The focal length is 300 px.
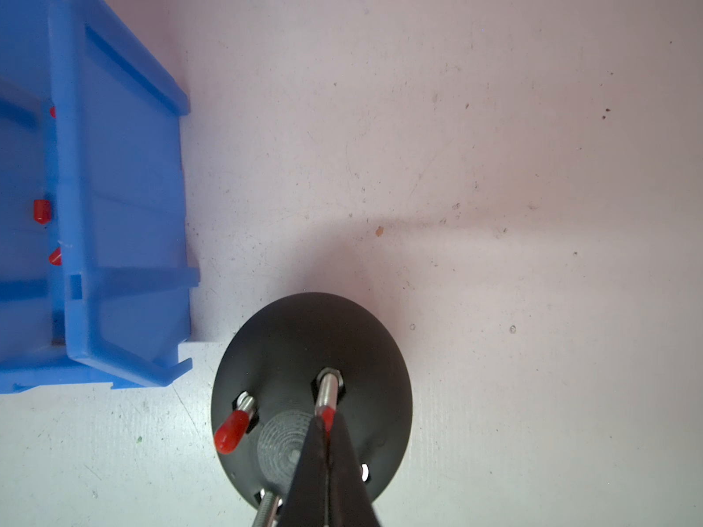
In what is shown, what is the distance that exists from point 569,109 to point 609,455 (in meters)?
0.255

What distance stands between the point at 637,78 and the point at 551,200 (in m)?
0.109

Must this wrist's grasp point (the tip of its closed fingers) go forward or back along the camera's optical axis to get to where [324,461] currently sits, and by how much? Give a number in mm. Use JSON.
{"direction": "back", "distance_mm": 22}

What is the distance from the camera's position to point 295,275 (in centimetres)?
24.5

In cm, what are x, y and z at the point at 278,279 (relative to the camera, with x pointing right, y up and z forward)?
(-6.2, -1.3, 24.5)

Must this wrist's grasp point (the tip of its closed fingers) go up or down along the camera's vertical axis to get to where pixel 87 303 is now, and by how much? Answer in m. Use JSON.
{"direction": "up", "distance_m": 0.032}

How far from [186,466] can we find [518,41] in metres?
0.432

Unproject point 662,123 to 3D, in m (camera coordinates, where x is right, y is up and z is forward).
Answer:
(0.241, 0.102, 0.246)

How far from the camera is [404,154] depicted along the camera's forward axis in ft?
0.807

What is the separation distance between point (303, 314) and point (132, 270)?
0.106 meters

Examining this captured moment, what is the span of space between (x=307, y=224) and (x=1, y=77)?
267mm

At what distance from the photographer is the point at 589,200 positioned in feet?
0.807

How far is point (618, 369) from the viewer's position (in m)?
0.245

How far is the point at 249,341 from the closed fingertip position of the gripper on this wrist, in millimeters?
72

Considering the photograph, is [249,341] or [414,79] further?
[414,79]

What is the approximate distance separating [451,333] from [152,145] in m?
0.262

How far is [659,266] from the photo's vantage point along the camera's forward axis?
0.246 m

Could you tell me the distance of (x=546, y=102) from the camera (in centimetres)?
24.7

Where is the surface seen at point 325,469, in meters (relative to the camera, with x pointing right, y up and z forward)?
(-0.006, -0.046, 0.070)

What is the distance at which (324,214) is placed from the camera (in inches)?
9.66

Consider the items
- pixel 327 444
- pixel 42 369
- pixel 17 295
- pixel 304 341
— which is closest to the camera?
pixel 327 444

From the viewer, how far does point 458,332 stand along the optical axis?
245 mm

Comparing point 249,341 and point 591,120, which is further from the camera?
point 591,120

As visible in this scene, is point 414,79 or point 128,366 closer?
point 128,366

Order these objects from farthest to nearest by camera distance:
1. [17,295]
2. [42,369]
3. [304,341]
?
1. [17,295]
2. [42,369]
3. [304,341]

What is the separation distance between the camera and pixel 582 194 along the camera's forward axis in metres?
0.246

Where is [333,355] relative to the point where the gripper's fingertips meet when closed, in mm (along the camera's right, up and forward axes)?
(-3, 8, 49)
